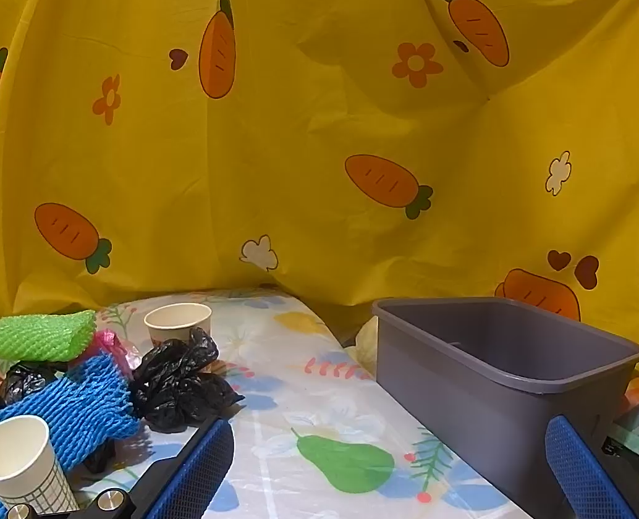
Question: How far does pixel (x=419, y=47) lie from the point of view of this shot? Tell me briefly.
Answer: In camera coordinates, pixel (x=419, y=47) has a depth of 0.545 m.

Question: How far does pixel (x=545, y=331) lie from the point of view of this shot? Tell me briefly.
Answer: In camera coordinates, pixel (x=545, y=331) has a depth of 0.406 m.

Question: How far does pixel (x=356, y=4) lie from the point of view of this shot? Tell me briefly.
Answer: In camera coordinates, pixel (x=356, y=4) has a depth of 0.526 m.

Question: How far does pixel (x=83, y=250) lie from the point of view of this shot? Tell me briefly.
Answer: In camera coordinates, pixel (x=83, y=250) has a depth of 0.571 m.

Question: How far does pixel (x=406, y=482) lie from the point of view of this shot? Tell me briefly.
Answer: In camera coordinates, pixel (x=406, y=482) has a depth of 0.234 m.

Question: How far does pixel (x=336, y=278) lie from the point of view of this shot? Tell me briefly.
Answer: In camera coordinates, pixel (x=336, y=278) has a depth of 0.654 m.

